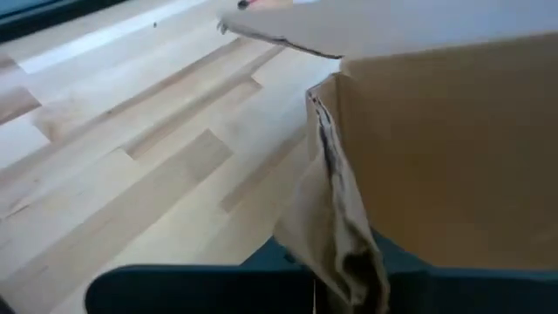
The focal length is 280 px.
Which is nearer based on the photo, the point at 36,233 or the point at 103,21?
the point at 36,233

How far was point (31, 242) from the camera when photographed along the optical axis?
0.24 m

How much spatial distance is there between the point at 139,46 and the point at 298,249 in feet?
1.28

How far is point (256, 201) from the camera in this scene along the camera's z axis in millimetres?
302

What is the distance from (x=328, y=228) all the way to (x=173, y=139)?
0.28 m

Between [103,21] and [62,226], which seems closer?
[62,226]

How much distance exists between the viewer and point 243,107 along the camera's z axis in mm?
356

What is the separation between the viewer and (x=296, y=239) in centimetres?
6.9

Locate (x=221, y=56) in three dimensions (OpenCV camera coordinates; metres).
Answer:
(-0.082, -0.143, 0.389)

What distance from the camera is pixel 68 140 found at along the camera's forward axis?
0.936 feet

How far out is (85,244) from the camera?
24.6 centimetres

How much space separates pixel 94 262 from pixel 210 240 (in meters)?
0.10

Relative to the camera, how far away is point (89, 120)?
0.986 ft

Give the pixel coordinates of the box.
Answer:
(418, 148)

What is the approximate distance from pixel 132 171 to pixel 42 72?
0.16 metres

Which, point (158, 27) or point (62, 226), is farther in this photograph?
point (158, 27)

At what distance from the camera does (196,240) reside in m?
0.27

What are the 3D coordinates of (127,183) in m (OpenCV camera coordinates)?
(-0.153, 0.024, 0.279)
